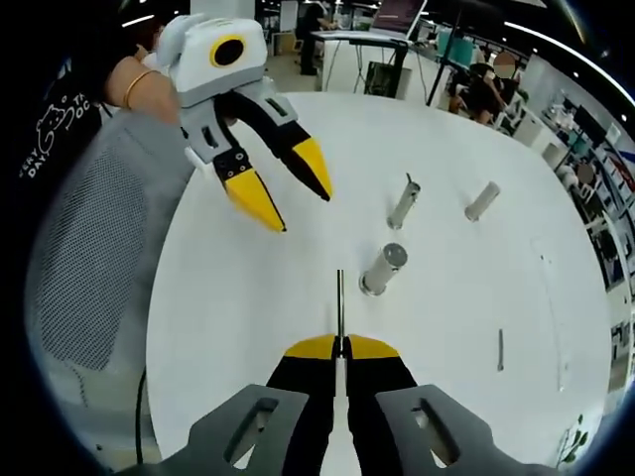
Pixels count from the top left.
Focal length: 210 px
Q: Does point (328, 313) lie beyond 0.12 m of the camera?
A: yes
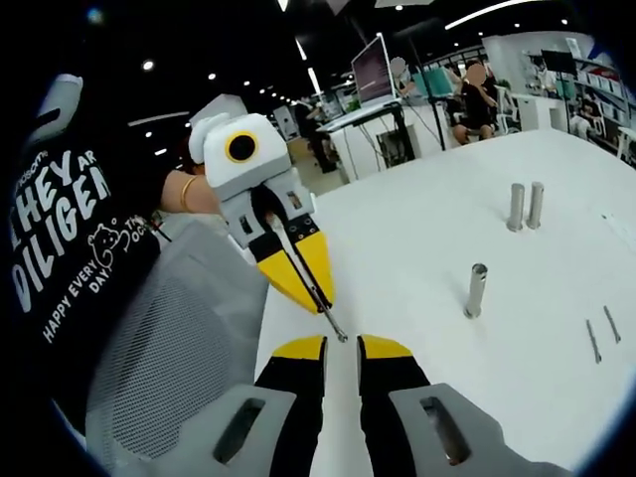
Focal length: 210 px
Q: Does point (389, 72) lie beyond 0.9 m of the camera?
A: no
